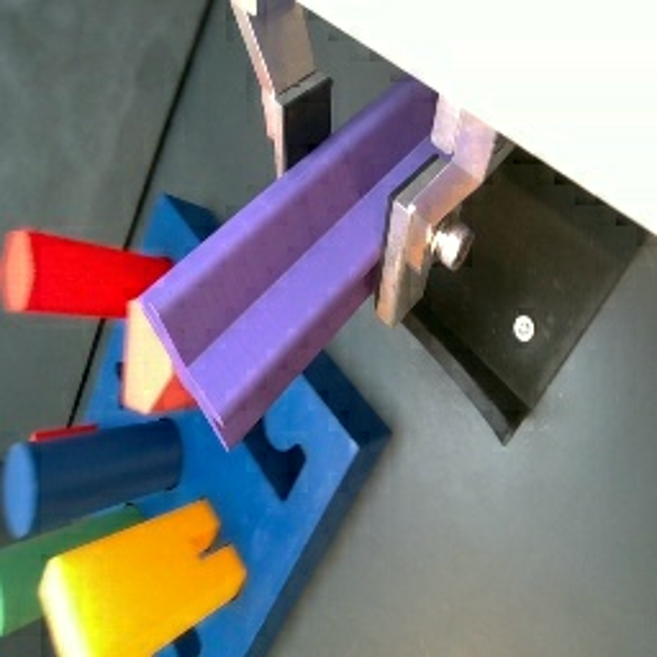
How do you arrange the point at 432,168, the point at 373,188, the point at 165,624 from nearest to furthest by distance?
1. the point at 432,168
2. the point at 373,188
3. the point at 165,624

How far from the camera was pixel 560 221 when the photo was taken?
0.690 feet

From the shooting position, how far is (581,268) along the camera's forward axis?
205 millimetres

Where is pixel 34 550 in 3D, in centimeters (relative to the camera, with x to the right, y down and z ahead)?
(-19.0, 10.9, 26.5)

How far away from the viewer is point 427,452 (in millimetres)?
253

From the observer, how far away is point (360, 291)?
0.134 meters

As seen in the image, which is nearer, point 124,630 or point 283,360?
point 283,360

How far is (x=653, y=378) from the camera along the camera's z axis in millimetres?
194

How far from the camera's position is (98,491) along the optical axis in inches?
9.89

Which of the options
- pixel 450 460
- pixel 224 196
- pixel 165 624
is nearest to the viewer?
pixel 165 624

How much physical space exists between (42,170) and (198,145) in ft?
0.528

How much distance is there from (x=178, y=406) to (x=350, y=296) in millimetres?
177

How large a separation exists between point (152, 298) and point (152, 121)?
0.343m

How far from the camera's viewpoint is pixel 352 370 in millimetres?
284

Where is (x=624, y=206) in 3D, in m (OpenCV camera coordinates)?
(0.047, -0.014, 0.061)

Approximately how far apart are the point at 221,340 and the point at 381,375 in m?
0.171

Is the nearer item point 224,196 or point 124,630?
point 124,630

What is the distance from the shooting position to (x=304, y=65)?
141 mm

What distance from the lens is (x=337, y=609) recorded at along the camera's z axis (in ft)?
0.938

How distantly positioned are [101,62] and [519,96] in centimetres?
41.7

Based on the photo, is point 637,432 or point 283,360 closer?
point 283,360

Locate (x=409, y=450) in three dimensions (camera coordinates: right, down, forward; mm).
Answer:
(57, 58, 260)

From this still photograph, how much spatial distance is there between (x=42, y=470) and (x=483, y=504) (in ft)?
0.834
